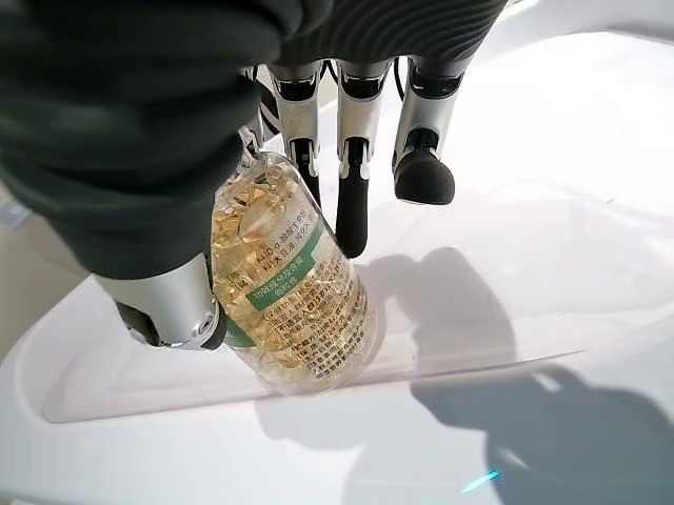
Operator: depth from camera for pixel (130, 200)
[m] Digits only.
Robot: 0.04
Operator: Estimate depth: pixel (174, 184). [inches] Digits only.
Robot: 2
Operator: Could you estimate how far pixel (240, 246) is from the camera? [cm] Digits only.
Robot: 9
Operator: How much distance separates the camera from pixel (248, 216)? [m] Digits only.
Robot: 0.09
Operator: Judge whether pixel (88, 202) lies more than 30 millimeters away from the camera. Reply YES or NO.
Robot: YES.
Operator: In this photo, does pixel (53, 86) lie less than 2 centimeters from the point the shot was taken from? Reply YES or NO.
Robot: NO.
